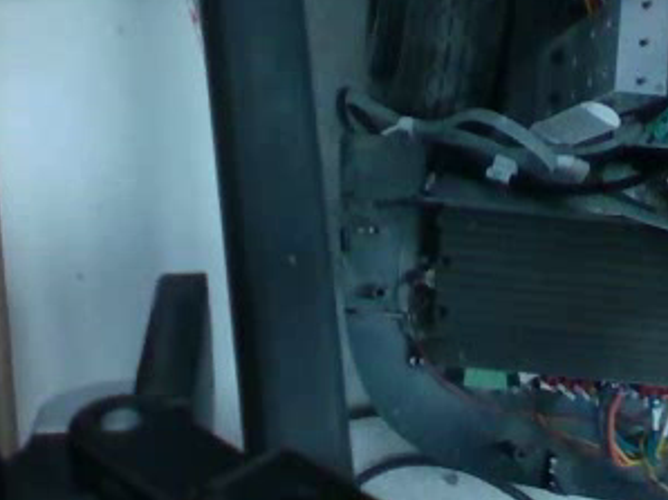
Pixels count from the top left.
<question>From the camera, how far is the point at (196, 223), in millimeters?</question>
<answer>257mm</answer>
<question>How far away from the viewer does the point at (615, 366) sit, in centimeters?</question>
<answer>65cm</answer>
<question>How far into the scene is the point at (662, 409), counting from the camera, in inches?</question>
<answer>26in</answer>
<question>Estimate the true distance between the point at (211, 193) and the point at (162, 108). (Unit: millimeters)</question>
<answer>19mm</answer>
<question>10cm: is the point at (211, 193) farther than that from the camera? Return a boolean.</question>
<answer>true</answer>
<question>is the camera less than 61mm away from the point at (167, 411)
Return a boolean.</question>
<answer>false</answer>
